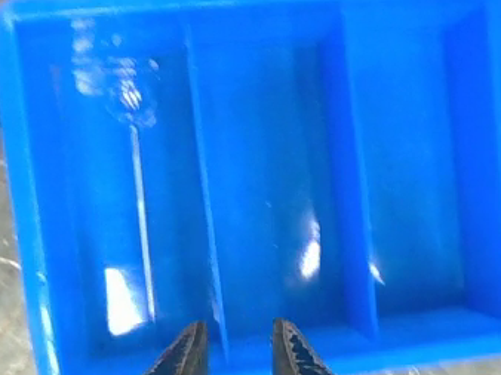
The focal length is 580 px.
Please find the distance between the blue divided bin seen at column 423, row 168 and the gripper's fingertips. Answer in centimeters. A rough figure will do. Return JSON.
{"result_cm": 26}
